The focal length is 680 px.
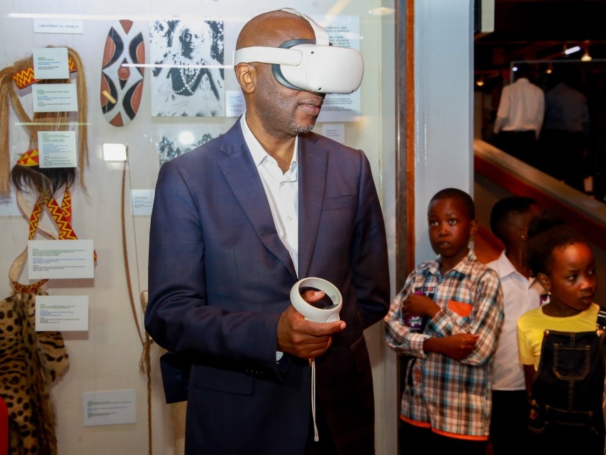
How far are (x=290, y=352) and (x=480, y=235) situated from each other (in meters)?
4.99

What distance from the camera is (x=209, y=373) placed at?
1.73m

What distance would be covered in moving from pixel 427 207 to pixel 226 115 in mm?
1002

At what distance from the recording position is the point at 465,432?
2.54 m

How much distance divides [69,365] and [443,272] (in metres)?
1.69

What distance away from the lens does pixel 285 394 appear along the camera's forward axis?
170cm

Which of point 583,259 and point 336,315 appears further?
point 583,259

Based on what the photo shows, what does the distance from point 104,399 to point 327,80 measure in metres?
1.99

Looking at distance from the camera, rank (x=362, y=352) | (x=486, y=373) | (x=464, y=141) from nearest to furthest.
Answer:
1. (x=362, y=352)
2. (x=486, y=373)
3. (x=464, y=141)

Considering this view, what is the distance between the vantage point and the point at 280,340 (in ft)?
5.07

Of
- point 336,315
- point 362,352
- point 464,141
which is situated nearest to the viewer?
point 336,315

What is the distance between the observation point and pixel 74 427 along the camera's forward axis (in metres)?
3.02

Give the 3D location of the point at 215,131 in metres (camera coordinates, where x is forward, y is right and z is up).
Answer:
(3.04, -0.39, 0.43)

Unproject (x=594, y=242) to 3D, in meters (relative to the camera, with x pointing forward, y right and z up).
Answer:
(5.36, 2.33, -0.12)

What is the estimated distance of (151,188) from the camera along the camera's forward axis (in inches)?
118

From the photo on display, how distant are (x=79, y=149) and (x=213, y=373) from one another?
1.62 meters

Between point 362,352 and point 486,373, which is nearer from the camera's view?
point 362,352

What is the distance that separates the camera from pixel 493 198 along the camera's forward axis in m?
7.19

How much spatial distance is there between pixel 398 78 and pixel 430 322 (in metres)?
1.13

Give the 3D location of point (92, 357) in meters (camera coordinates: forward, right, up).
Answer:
(3.03, -0.94, -0.58)

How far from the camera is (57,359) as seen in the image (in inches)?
117

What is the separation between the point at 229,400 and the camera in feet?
5.57

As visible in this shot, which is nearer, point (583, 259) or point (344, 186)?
point (344, 186)
